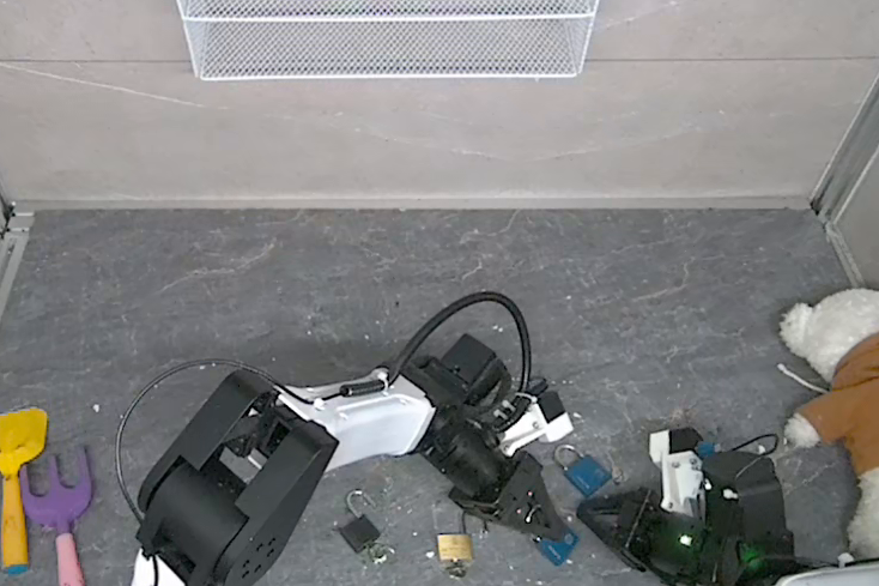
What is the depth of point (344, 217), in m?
1.226
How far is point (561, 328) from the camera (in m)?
1.095
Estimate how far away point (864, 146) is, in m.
1.179
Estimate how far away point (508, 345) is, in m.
1.086
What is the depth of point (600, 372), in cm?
106.0
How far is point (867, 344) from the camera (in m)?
0.989
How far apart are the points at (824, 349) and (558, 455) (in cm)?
33.6
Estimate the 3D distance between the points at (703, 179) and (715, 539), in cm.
61.4
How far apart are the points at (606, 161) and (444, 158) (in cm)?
22.7
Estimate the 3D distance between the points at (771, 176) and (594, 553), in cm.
64.4
